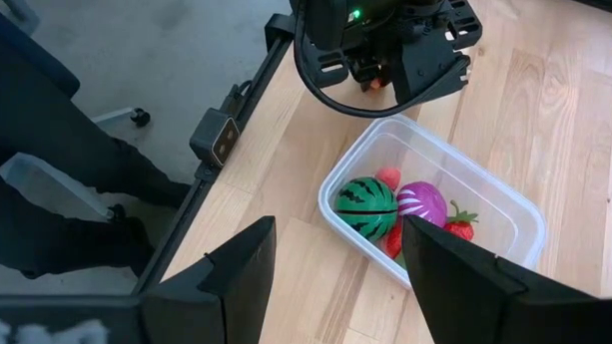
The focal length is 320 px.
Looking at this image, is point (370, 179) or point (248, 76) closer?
point (370, 179)

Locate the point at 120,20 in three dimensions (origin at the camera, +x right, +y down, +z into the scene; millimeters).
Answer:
(-805, -658, 1391)

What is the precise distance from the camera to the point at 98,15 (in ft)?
4.573

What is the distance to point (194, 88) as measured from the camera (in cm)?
127.6

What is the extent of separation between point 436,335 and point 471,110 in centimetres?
37.3

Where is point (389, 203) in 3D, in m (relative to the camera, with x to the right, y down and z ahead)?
(0.075, 0.028, 0.288)

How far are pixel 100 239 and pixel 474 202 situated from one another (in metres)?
0.866

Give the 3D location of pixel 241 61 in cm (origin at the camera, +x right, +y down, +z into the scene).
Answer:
(-26.7, -45.6, 132.9)

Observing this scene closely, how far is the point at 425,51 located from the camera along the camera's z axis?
0.269 m

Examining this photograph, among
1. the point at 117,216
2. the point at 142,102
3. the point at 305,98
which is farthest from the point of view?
the point at 142,102

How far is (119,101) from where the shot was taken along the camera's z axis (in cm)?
124.4

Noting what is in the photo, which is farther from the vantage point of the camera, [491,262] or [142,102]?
[142,102]

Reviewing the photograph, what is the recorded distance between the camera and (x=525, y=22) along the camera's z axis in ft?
1.470

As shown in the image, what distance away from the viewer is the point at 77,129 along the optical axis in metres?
0.701

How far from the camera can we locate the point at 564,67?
424 millimetres

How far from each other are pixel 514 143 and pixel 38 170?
139.9 cm

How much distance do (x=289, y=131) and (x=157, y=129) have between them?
100.4 cm

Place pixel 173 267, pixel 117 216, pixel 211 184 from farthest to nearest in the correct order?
1. pixel 117 216
2. pixel 211 184
3. pixel 173 267

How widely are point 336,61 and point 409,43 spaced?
2.54 inches

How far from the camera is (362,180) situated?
301 mm

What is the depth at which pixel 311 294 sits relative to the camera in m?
0.310

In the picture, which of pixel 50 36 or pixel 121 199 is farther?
pixel 50 36

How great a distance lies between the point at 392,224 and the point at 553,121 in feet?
0.893
